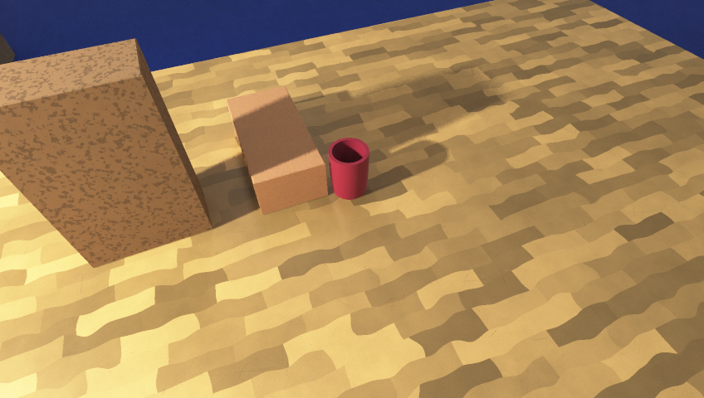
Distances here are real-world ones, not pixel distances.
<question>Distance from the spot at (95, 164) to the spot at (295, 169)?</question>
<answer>158 mm</answer>
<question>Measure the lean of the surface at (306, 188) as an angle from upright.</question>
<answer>0°</answer>
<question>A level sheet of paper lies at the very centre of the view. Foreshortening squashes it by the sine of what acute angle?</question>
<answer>49°</answer>
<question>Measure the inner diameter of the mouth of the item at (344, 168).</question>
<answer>33 mm</answer>
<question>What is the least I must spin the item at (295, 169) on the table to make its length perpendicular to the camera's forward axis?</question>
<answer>68°</answer>
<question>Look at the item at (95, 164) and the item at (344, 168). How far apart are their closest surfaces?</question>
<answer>123 mm</answer>
